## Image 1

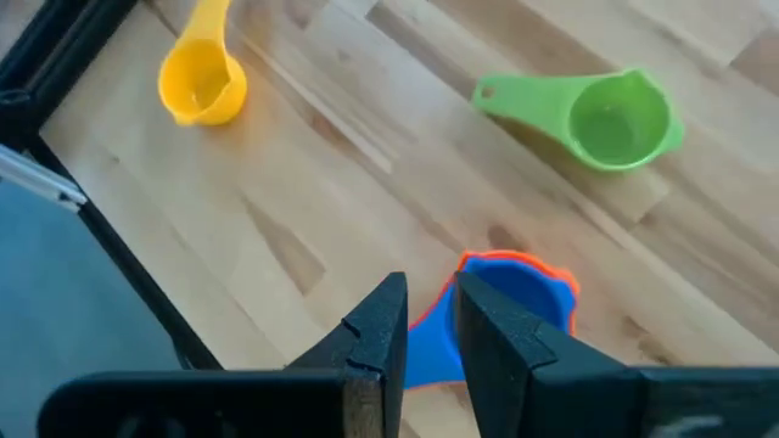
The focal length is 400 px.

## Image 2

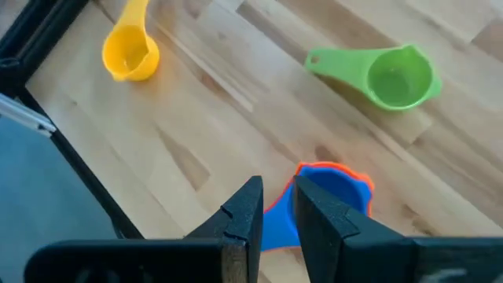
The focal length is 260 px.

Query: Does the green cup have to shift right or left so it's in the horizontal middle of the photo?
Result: left
